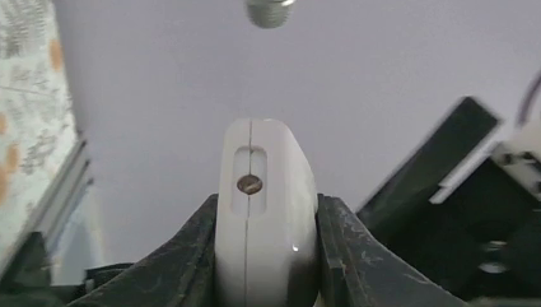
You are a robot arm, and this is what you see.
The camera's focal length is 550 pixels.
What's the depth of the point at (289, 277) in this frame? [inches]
4.0in
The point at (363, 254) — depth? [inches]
3.9in
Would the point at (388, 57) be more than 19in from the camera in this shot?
Yes
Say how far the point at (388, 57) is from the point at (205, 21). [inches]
9.7in
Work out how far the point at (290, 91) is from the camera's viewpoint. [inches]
29.3in
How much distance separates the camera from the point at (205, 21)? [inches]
27.4in
